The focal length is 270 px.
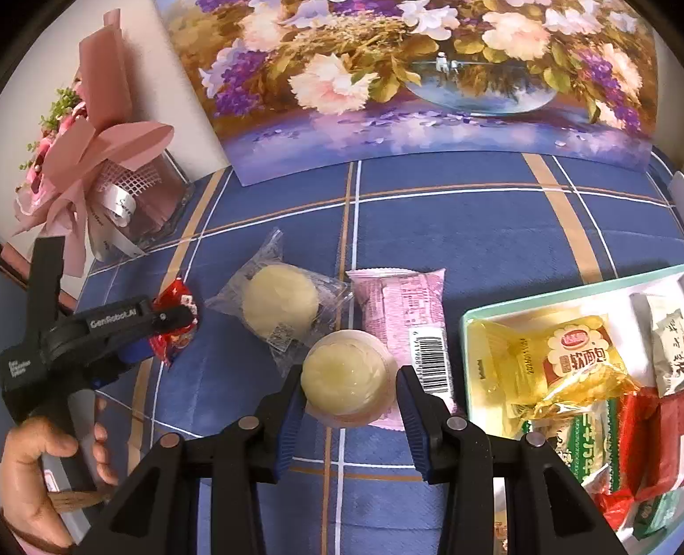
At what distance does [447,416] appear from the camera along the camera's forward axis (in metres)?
0.07

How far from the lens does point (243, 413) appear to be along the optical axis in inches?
7.06

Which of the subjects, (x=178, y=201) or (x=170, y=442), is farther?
(x=178, y=201)

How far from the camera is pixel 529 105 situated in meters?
0.19

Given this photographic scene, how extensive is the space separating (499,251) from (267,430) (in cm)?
19.9

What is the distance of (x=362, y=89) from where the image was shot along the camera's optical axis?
226 millimetres

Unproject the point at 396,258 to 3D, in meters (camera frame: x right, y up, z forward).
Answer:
(0.043, 0.015, 0.210)

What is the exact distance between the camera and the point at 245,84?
0.743 ft

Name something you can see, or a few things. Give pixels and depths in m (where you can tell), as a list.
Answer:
- flower painting (433,77): 0.203 m
- pink bouquet (79,166)
- crumpled red packet (176,293): 0.205 m
- clear cup (344,378)
- clear wrapper (278,307)
- pink packet (406,307): 0.150 m

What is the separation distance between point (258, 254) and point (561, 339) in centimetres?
20.6

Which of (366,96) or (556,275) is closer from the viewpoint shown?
(556,275)

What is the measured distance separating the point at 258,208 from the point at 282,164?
0.06m

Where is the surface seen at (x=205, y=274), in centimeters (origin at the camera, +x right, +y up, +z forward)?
(-14.8, 0.5, 26.9)

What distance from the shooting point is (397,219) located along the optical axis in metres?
0.23

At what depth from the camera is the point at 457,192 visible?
9.02 inches

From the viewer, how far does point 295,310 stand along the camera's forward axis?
0.578ft

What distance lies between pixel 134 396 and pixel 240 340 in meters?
0.17

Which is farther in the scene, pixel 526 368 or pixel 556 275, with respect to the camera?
pixel 556 275
